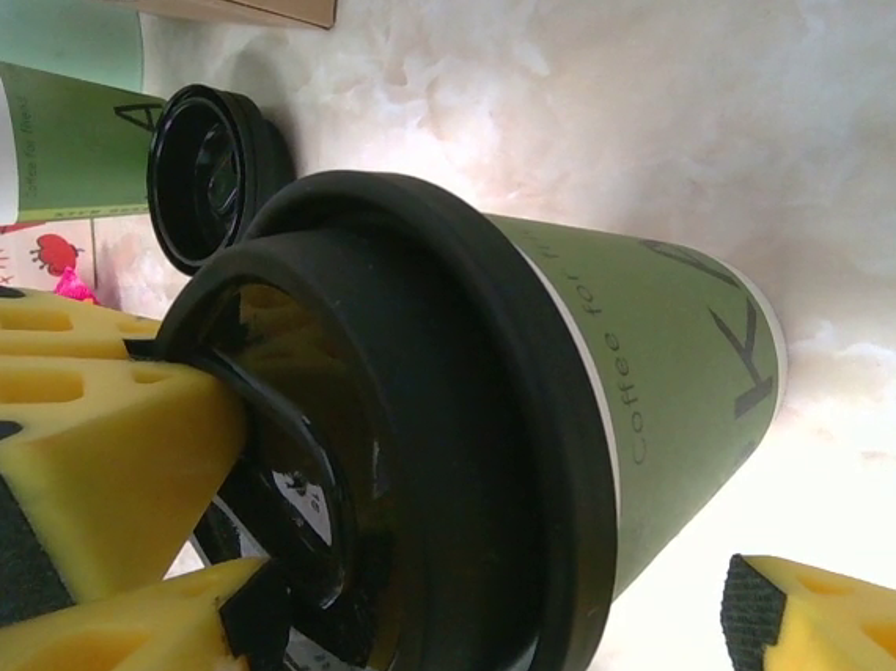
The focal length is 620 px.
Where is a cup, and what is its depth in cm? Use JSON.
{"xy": [74, 137], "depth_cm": 31.0}
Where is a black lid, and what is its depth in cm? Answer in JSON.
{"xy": [217, 164], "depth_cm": 31.1}
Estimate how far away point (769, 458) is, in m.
0.162
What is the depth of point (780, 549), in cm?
16.3
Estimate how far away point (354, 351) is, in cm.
6.7
